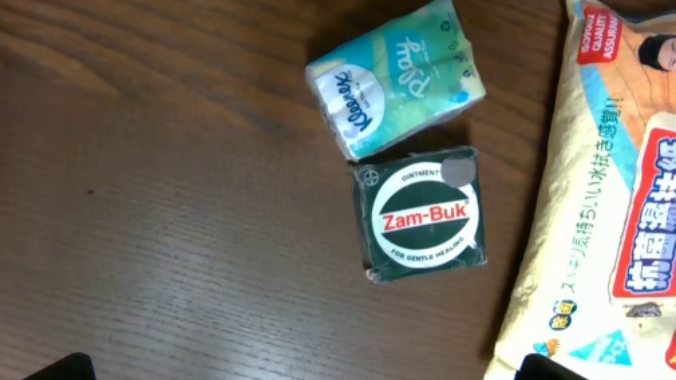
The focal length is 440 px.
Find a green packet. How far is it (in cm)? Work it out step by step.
Location: (395, 80)
Edge pixels: (324, 114), (470, 46)
Size in the image = sqrt((470 - 324)**2 + (114 - 46)**2) = 161 px
Physical size ~ 7.6 cm
Distance = focal length * physical size / size in the image = 440 * 7.6 / 161 = 20.8 cm
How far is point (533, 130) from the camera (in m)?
0.242
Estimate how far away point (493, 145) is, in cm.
24.3
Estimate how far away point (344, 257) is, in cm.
25.3
